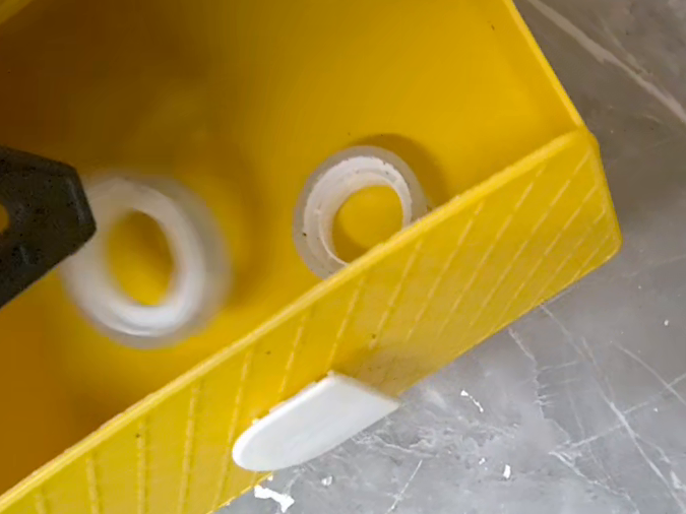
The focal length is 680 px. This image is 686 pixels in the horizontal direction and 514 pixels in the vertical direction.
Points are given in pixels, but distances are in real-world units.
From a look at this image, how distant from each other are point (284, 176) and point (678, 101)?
15.9 centimetres

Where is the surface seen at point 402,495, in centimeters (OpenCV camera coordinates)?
(2.4, 8.9, 27.3)

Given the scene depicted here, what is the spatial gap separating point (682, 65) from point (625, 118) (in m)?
0.031

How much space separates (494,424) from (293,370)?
124 millimetres

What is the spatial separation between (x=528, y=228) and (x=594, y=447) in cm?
12.2

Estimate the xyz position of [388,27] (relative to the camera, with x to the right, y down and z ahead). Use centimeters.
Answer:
(1.8, -6.9, 24.2)

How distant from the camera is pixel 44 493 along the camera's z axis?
0.170 metres

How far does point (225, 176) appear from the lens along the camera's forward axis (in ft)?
0.842

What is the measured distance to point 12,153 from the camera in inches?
6.82

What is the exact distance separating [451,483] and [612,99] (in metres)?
0.164

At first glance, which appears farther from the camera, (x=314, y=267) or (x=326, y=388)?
(x=314, y=267)

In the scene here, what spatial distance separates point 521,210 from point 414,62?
0.330 ft

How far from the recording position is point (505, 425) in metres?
0.261

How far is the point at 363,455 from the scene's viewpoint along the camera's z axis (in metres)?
0.287

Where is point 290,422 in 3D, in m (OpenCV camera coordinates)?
(-0.011, 0.038, 0.177)

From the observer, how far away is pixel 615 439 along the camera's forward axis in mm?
238

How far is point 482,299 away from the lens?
181 millimetres

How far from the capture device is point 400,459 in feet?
0.913

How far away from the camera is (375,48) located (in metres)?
0.243
